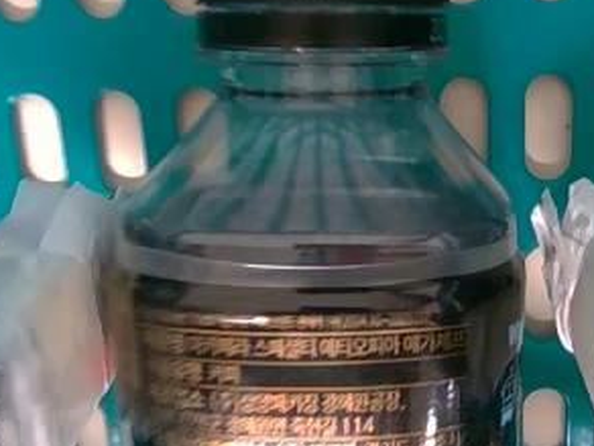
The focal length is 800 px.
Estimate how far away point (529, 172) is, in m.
0.172
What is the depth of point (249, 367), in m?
0.101
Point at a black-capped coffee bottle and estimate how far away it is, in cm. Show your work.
Location: (326, 416)
Edges: (127, 320), (519, 320)
Apparent span = 519 - 127 = 392 px
True span ~ 5.4 cm
Depth = focal length * true span / apparent span = 800 * 5.4 / 392 = 11.0 cm
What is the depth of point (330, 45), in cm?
10.7
